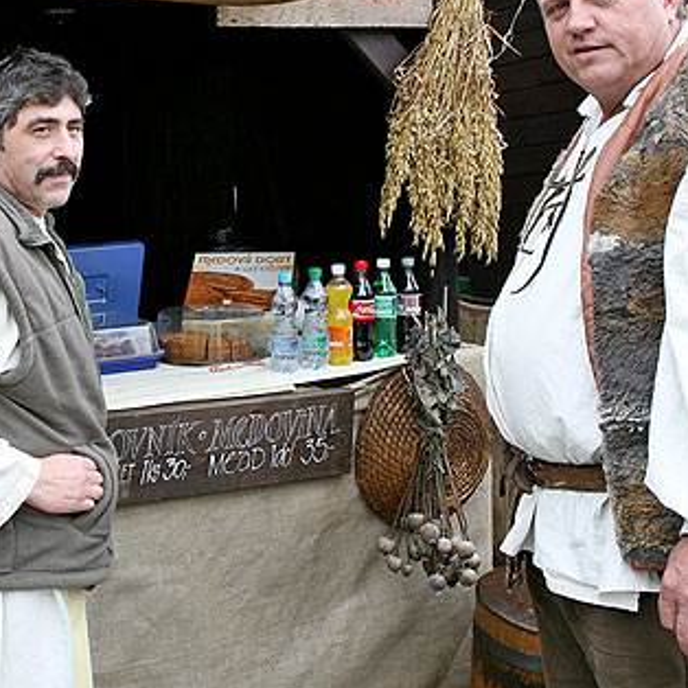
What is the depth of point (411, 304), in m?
3.545
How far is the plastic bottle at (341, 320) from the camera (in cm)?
345.9
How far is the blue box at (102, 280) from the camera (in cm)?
372.5
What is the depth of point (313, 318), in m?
3.477
